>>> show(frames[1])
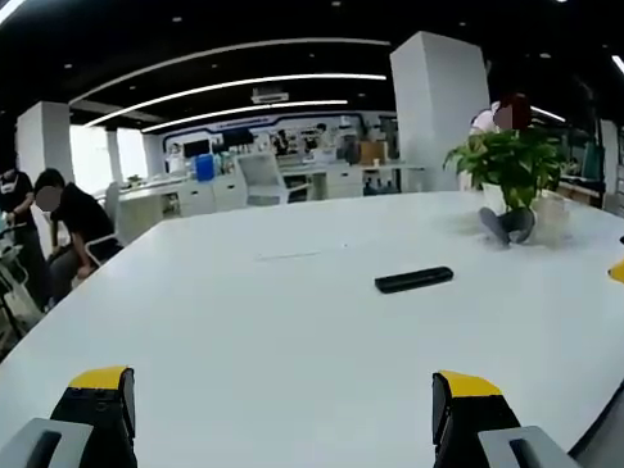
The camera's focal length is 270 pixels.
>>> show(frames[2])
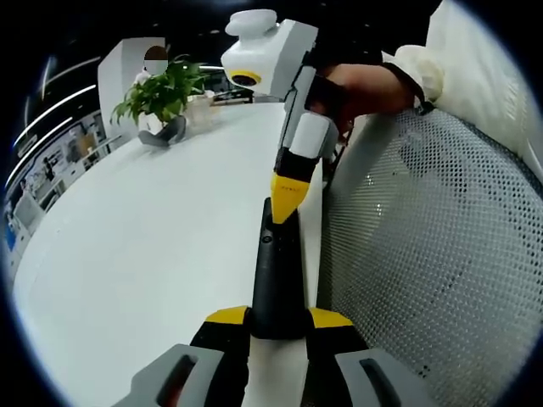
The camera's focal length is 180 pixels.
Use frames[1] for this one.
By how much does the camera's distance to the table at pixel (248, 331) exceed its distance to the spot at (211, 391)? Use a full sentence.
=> Relative to the spot at (211, 391), the table at pixel (248, 331) is further back by 0.11 m.
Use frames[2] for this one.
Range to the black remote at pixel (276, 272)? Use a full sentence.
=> Looking through the camera, the black remote at pixel (276, 272) is about 0.14 m away.
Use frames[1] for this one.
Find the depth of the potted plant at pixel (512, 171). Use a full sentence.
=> Measured from the camera, the potted plant at pixel (512, 171) is 0.57 m away.
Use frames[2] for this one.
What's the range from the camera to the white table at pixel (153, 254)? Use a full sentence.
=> The estimated depth of the white table at pixel (153, 254) from the camera is 0.16 m.
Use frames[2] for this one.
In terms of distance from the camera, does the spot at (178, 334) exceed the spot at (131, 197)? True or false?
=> False
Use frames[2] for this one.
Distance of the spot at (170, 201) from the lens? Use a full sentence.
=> Looking through the camera, the spot at (170, 201) is about 0.23 m away.
